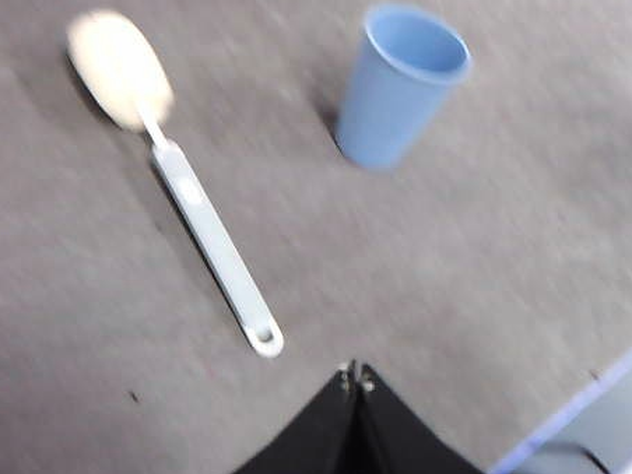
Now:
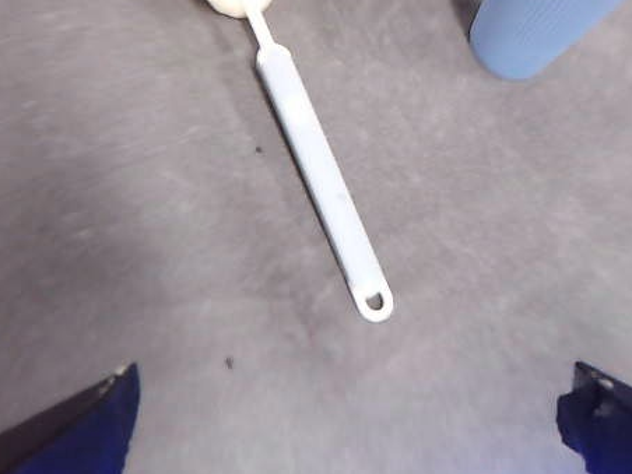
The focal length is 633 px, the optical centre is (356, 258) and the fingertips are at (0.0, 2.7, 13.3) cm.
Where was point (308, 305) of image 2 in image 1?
[206, 346]
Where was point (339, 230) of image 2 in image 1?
[231, 283]
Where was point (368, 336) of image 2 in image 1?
[262, 368]
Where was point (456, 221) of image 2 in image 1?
[334, 275]
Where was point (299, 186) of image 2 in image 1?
[195, 252]
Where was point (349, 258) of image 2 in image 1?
[241, 305]
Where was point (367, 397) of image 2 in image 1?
[263, 418]
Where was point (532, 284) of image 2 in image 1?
[404, 320]
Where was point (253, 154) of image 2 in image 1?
[153, 230]
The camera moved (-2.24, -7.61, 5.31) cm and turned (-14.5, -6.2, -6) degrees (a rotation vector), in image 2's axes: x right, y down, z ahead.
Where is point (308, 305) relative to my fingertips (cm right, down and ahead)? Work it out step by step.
Match in image 1: (206, 346)
Lens distortion: small
Corrected for the turn = (206, 346) rotated by (14.5, 6.2, 6) degrees = (277, 173)
Disparity in y = 173 − 305 = -132 px
Pixels from centre = 173 − 258 = -85 px
Depth = (focal length × move down − pixels from centre × move ahead) / disparity = (633 × (-7.61) − (-85) × 5.31) / (-132) = (-4817.13 − (-451.35)) / (-132) = -4365.78 / (-132) = 33.1 cm
Right of the camera = (x − centre x) × depth / focal length = (308 − 356) × 33.1 / 633 = -2.5 cm
Down from the camera = (y − centre y) × depth / focal length = (305 − 258) × 33.1 / 633 = 2.5 cm
Offset = (right, down, depth) − fingertips = (-2.5, 2.5, 33.1) − (0.0, 2.7, 13.3) = (-2.5, -0.2, 19.8) cm
Is that point where the fingertips would close? no
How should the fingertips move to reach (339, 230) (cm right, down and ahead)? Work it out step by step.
Match in image 1: (231, 283)
Lens distortion: small
Corrected for the turn = (231, 283) rotated by (14.5, 6.2, 6) degrees = (306, 112)
Disparity in y = 112 − 230 = -118 px
Pixels from centre = 112 − 258 = -146 px
Depth = (focal length × move down − pixels from centre × move ahead) / disparity = (633 × (-7.61) − (-146) × 5.31) / (-118) = (-4817.13 − (-775.26)) / (-118) = -4041.87 / (-118) = 34.3 cm
Right of the camera = (x − centre x) × depth / focal length = (339 − 356) × 34.3 / 633 = -0.9 cm
Down from the camera = (y − centre y) × depth / focal length = (230 − 258) × 34.3 / 633 = -1.5 cm
Offset = (right, down, depth) − fingertips = (-0.9, -1.5, 34.3) − (0.0, 2.7, 13.3) = (-0.9, -4.2, 21.0) cm
Is that point where the fingertips would close? no
